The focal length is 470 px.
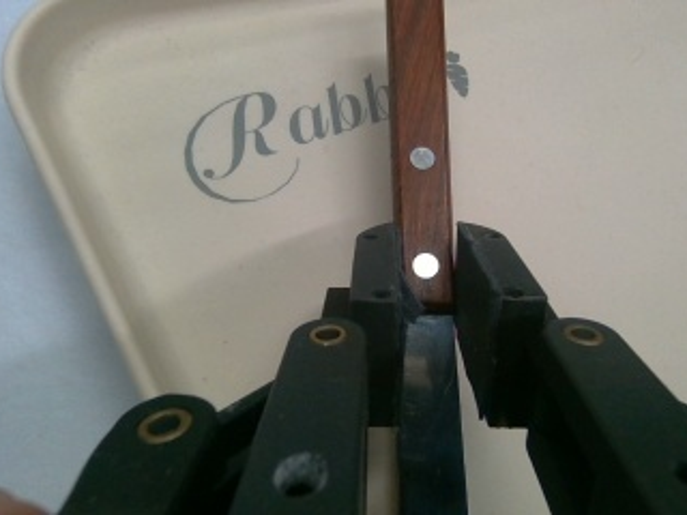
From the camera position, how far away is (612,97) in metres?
0.17

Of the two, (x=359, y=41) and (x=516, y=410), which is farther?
(x=359, y=41)

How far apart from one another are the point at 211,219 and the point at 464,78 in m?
0.10

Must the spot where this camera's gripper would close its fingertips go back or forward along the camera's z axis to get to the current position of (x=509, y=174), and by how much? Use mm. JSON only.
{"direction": "forward", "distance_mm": 36}

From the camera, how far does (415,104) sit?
0.10m

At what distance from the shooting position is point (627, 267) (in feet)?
0.47

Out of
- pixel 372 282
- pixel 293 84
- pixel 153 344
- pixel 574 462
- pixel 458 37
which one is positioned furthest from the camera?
pixel 458 37

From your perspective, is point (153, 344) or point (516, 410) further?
point (153, 344)

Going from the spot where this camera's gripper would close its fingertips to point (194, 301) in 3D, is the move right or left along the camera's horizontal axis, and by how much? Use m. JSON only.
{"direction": "left", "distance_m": 0.053}

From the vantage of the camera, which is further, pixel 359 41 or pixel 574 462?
pixel 359 41

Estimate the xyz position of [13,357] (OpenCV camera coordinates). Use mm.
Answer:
(-66, 20, 98)

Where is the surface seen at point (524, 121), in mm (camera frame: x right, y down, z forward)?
(63, -48, 158)

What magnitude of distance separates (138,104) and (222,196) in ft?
0.11

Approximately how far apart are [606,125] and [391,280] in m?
0.14

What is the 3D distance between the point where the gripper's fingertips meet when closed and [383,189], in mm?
32

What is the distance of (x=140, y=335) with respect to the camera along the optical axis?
0.10 meters

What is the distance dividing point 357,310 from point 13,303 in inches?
2.97

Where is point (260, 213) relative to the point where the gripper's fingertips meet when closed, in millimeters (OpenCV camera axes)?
(-40, -13, 11)

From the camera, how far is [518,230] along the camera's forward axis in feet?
0.46

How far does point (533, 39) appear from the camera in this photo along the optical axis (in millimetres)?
176

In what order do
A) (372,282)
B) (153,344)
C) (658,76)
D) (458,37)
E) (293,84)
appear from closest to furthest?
(372,282) → (153,344) → (293,84) → (458,37) → (658,76)

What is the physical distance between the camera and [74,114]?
0.390 feet

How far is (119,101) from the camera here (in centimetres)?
12.4

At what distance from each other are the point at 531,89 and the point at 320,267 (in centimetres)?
10.8

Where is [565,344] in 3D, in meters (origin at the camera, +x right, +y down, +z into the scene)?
(0.033, 0.013, 0.067)

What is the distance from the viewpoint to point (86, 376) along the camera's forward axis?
3.92 inches

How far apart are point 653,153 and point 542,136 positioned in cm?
5.1
